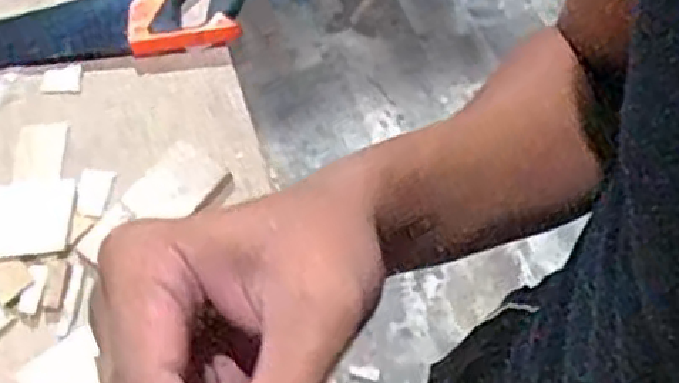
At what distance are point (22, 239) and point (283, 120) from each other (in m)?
0.986

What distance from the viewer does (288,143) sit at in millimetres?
1685

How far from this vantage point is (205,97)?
0.898 m

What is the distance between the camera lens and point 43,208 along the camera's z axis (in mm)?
849

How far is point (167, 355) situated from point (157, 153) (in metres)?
0.650

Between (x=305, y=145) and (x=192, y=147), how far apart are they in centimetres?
80.7

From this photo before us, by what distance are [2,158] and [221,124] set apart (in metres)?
0.226

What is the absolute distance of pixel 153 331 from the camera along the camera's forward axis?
0.791ft

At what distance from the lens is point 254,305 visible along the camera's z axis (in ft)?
0.865

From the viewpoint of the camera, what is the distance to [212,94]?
2.952ft

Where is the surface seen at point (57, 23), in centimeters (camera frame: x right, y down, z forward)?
(-31.8, -18.9, 97.8)

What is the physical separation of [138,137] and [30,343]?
0.226 meters

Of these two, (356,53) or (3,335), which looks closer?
(3,335)

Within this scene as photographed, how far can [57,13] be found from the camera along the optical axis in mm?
982

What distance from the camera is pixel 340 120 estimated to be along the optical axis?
5.722 ft

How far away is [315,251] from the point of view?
0.876ft

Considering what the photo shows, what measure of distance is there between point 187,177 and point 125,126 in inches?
3.85

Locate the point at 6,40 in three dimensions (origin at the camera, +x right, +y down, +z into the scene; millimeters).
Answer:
(-375, -169, 973)

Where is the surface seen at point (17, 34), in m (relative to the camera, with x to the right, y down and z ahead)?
(-0.363, -0.176, 0.977)

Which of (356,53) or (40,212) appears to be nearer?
(40,212)
